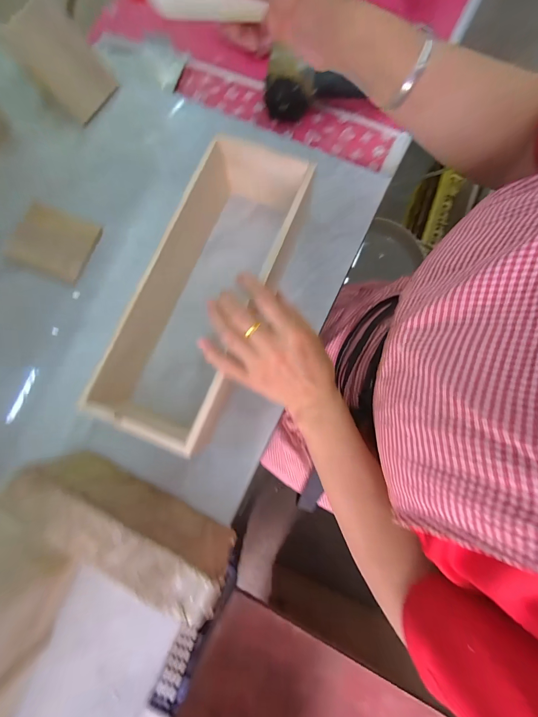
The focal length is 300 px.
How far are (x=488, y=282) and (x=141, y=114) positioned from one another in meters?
0.53

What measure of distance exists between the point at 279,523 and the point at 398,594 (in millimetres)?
870

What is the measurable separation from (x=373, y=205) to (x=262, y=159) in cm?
16.4

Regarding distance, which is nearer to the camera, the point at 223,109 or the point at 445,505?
the point at 445,505

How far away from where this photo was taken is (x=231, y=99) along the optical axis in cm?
47.1

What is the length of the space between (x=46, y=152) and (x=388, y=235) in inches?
28.12

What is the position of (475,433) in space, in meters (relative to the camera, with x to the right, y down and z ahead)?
(0.111, 0.040, 0.162)

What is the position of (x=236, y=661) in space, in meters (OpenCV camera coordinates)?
(-0.058, 0.544, 0.536)

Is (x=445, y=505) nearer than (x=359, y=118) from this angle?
Yes

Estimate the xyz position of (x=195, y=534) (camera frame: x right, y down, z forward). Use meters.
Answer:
(-0.074, 0.178, 0.302)

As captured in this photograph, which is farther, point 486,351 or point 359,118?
point 359,118

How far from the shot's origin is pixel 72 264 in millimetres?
409

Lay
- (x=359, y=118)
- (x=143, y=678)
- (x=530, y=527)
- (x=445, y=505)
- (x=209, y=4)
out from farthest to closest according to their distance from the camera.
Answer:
(x=359, y=118)
(x=143, y=678)
(x=209, y=4)
(x=445, y=505)
(x=530, y=527)

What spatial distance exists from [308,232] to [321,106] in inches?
8.48

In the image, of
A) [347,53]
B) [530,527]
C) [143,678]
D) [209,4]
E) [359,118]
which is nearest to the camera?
[530,527]

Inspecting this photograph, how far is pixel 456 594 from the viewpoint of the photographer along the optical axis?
193 millimetres

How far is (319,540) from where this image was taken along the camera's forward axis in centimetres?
102.4

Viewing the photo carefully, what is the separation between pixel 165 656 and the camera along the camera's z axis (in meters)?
0.35

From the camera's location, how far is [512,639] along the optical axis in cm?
15.6

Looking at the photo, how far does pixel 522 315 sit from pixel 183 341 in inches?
13.25

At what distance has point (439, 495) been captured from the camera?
0.17 meters

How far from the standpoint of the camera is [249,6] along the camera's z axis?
0.24 m

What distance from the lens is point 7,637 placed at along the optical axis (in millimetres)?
260
